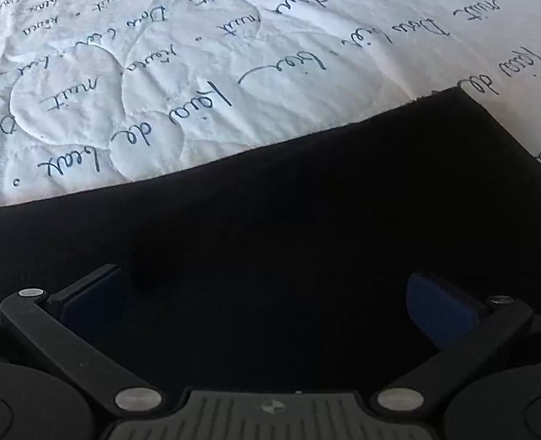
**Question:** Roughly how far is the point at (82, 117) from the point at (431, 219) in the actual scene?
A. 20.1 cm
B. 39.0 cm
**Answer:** A

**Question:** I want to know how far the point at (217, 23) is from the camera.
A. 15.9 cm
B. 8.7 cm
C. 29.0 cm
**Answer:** C

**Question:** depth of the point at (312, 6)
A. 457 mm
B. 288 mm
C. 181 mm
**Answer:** B

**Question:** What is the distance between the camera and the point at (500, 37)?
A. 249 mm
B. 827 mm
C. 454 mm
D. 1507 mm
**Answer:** A

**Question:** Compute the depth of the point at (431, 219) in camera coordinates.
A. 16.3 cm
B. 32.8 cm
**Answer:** A

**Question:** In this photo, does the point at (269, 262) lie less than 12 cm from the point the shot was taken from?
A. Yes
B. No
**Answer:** B

